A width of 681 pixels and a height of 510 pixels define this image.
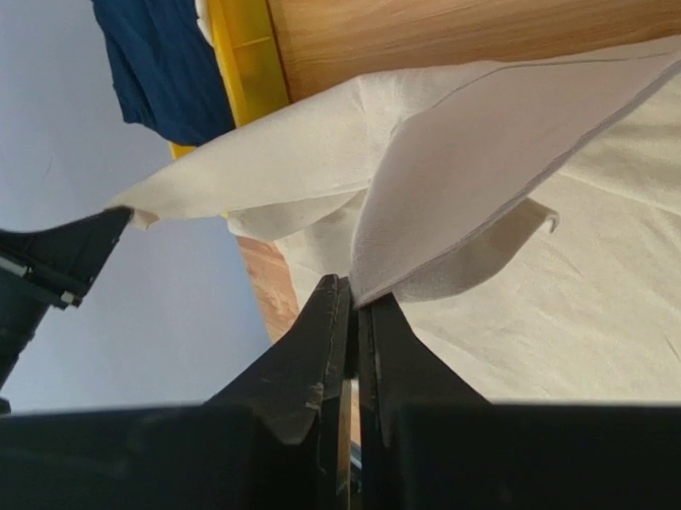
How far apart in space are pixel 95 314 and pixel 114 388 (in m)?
0.112

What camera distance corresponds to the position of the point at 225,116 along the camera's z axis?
0.635 meters

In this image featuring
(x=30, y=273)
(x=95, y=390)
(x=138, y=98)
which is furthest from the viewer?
(x=95, y=390)

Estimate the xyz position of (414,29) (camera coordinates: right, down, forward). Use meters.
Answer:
(0.050, -0.152, 0.430)

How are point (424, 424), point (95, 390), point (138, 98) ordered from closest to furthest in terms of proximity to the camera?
point (424, 424) < point (138, 98) < point (95, 390)

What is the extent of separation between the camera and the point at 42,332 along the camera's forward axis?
35.08 inches

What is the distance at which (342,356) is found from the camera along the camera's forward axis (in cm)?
10.0

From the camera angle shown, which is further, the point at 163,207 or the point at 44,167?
the point at 44,167

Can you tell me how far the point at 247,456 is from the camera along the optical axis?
39 millimetres

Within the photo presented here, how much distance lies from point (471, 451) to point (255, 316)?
1.025 m

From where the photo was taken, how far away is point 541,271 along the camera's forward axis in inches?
16.60

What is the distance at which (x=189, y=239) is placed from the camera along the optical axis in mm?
973

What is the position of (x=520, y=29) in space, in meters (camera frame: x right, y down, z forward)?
(0.101, -0.126, 0.356)

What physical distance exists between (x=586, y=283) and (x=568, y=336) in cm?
4.7

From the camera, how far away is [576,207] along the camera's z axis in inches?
14.73

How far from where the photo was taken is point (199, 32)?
56.4 centimetres

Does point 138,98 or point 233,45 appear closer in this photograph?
point 233,45

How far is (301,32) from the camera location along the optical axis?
1.824 feet

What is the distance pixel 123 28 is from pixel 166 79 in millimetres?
77

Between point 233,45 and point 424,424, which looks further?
point 233,45

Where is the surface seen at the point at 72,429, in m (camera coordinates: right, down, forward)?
(-0.014, 0.009, 0.035)

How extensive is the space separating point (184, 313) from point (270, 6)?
0.538m

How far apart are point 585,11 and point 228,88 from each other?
34.2cm
